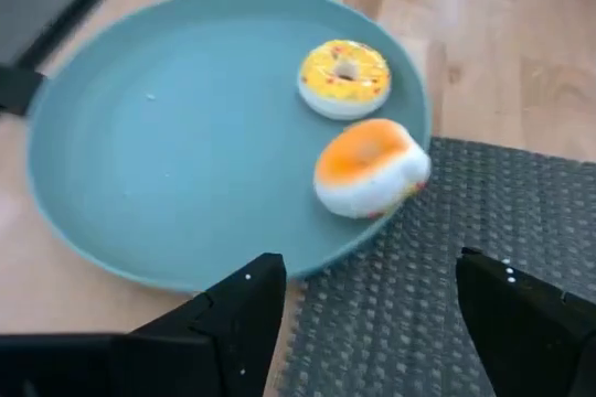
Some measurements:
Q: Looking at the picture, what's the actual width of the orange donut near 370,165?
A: approx. 4.7 cm
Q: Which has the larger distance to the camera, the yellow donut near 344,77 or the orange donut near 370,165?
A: the yellow donut
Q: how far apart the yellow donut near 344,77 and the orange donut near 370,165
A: approx. 6.1 cm
